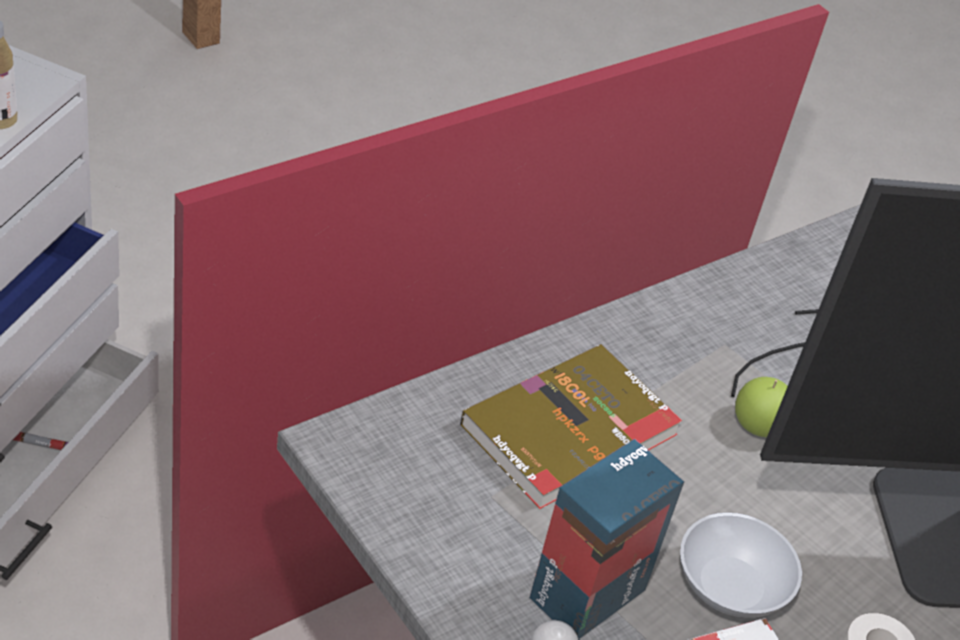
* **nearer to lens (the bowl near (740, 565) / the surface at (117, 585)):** bowl near (740, 565)
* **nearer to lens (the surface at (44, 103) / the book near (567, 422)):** book near (567, 422)
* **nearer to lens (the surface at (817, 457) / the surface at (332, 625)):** surface at (817, 457)
